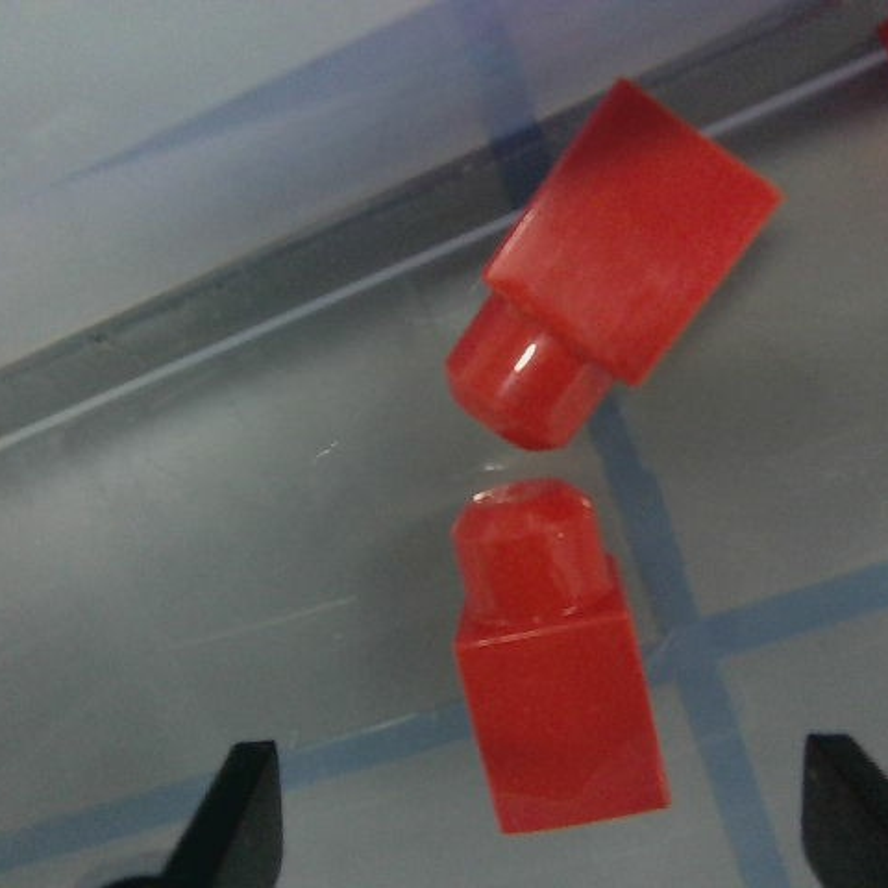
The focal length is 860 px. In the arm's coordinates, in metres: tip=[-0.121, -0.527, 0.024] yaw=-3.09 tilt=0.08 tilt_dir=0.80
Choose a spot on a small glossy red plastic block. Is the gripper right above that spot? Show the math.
Small glossy red plastic block: pixel (548, 657)
Spot straight below the gripper: (535, 755)
Gap right in the picture ≈ 0.002 m
Gap up in the picture ≈ 0.025 m
Picture right, in the arm's axes = (cos(yaw), sin(yaw)) = (cos(-3.09), sin(-3.09)) = (-0.999, -0.052)
Picture up, in the arm's axes = (-sin(yaw), cos(yaw)) = (0.052, -0.999)
Move = gap right × picture right + gap up × picture up = 0.002 × (-0.999, -0.052) + 0.025 × (0.052, -0.999) = (-0.001, -0.025) m
New position = tip + move = (-0.121, -0.527) + (-0.001, -0.025) = (-0.122, -0.552) m
Distance to move = √((-0.001)² + (-0.025)²) = 0.025 m
Lined up (within 0.02 m)? 0.025 ≥ 0.02, so no
